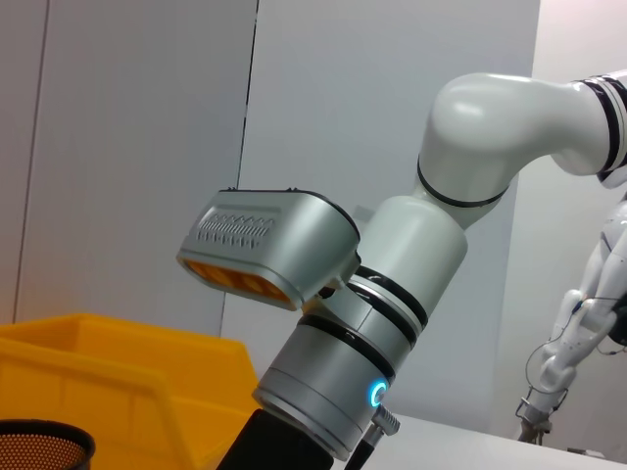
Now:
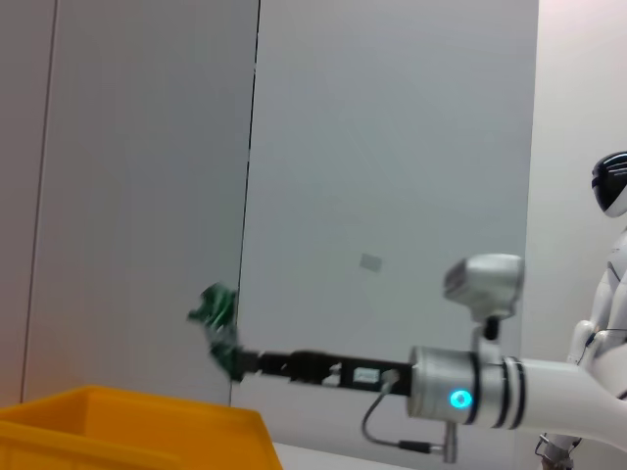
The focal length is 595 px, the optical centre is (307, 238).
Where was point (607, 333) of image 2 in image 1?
[595, 301]
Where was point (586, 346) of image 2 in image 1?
[572, 313]
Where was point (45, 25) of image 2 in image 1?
out of view
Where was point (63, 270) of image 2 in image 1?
[57, 198]
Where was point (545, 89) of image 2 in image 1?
[552, 56]
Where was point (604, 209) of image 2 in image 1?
[602, 179]
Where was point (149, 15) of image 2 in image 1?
out of view
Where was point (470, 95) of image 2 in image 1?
[471, 49]
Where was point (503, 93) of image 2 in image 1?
[504, 48]
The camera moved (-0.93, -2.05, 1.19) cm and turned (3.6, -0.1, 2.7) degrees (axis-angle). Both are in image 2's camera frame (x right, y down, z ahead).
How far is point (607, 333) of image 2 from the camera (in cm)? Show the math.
In image 1: (595, 301)
Lens distortion: small
Corrected for the turn = (595, 301) rotated by (-3.6, 0.1, -2.7) degrees = (602, 325)
Disparity in y = 325 - 333 = -8 px, too small to triangulate
Estimated depth ~ 184.0 cm
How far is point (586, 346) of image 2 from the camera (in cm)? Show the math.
In image 1: (572, 313)
Lens distortion: small
Corrected for the turn = (572, 313) rotated by (-3.6, 0.1, -2.7) degrees = (580, 339)
Disparity in y = 339 - 346 = -7 px, too small to triangulate
Estimated depth ~ 197.2 cm
